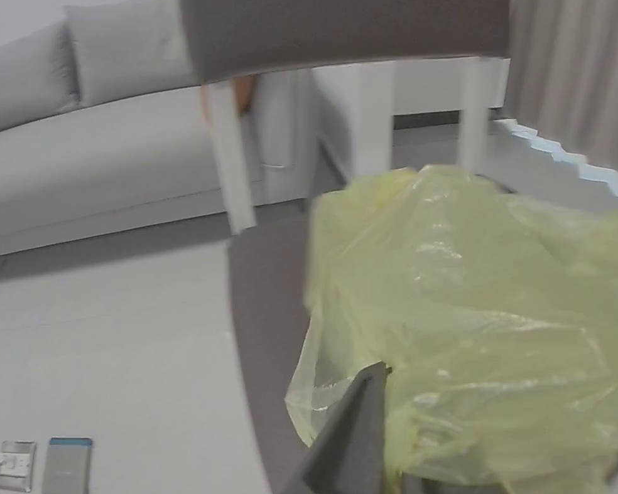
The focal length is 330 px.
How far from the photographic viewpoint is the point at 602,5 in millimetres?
807

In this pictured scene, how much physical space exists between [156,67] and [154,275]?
753 mm

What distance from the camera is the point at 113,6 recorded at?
3.201ft

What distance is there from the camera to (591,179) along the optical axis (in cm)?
113.3

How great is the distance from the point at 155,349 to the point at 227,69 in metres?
0.72

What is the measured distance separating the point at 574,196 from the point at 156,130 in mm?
1552

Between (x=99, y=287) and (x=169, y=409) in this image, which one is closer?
(x=169, y=409)

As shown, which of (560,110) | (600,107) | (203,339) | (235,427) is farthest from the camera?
(560,110)

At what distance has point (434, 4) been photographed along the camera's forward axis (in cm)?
27.0

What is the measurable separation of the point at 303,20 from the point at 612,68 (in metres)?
1.60

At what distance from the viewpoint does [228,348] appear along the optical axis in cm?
78.4

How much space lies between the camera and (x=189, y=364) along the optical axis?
75.1 cm

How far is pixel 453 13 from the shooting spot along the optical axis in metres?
0.28

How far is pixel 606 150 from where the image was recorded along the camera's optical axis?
1.06 m

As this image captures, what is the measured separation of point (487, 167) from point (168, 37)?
4.754ft

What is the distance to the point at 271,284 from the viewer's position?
307mm

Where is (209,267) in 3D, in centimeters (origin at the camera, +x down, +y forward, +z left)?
(6.5, 99.6, 30.2)

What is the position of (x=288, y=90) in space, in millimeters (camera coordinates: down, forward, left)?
(-403, 792, 65)

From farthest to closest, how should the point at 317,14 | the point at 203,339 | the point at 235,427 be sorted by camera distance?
the point at 203,339
the point at 235,427
the point at 317,14

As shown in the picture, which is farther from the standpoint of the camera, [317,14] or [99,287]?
[99,287]

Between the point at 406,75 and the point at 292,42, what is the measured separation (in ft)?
5.01

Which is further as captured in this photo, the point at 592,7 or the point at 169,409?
the point at 592,7

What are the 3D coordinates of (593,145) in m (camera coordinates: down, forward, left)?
(-0.456, 1.110, -1.343)
